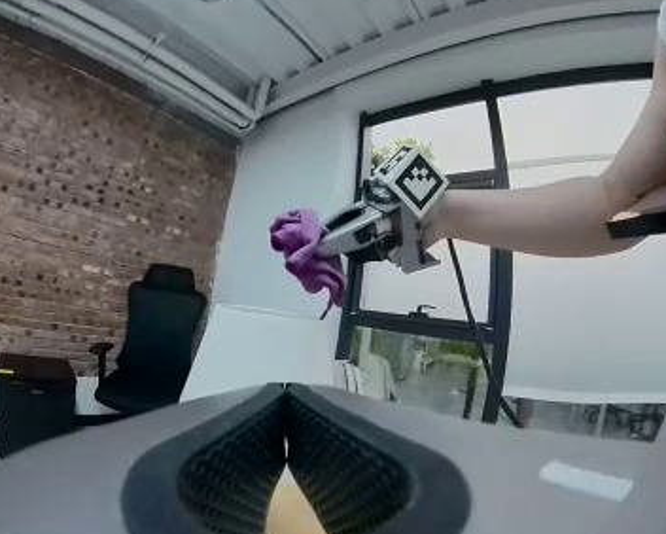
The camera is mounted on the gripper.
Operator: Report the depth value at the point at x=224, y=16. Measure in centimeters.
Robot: 143.4 centimeters
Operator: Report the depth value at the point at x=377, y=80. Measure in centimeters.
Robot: 176.7 centimeters
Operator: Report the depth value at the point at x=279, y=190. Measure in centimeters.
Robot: 208.4 centimeters
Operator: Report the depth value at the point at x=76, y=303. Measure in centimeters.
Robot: 137.2 centimeters
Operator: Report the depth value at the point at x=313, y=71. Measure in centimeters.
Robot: 193.7 centimeters
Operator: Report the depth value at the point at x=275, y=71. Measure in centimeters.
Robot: 201.2 centimeters
